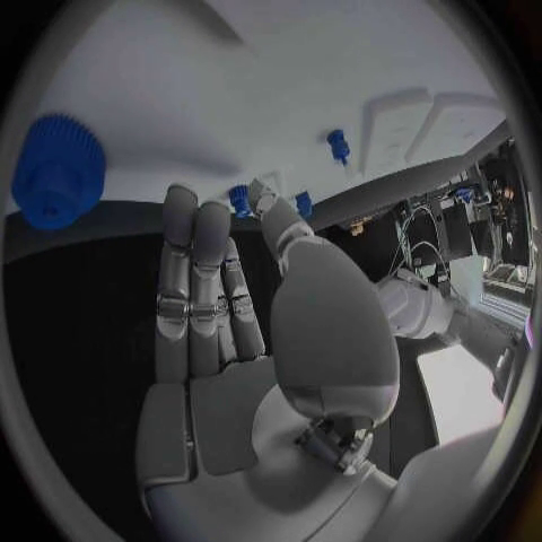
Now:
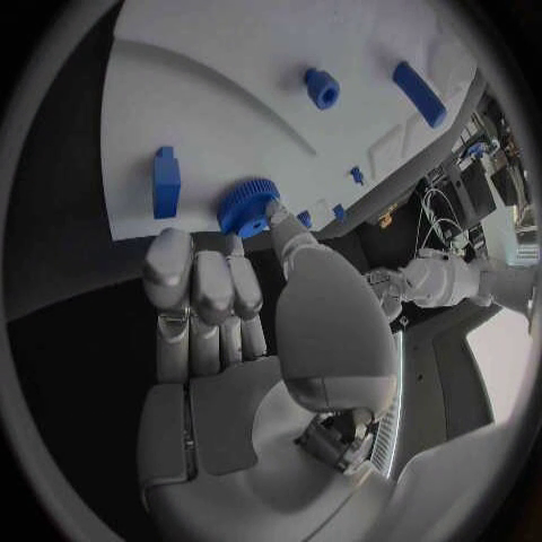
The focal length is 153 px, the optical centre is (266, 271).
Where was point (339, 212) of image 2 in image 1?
[303, 203]
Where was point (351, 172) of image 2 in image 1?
[330, 137]
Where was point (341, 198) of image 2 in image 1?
[309, 183]
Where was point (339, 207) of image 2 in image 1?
[304, 196]
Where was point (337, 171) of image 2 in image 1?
[301, 121]
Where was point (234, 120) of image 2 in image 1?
out of view
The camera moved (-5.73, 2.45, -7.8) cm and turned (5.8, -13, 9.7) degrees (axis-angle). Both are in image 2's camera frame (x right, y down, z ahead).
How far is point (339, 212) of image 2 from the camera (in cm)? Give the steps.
Same point in image 1: (303, 203)
Lens distortion: too large to triangulate
Depth ~ 25.9 cm
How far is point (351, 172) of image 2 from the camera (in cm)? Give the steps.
Same point in image 1: (330, 137)
Lens distortion: too large to triangulate
Depth ~ 16.7 cm
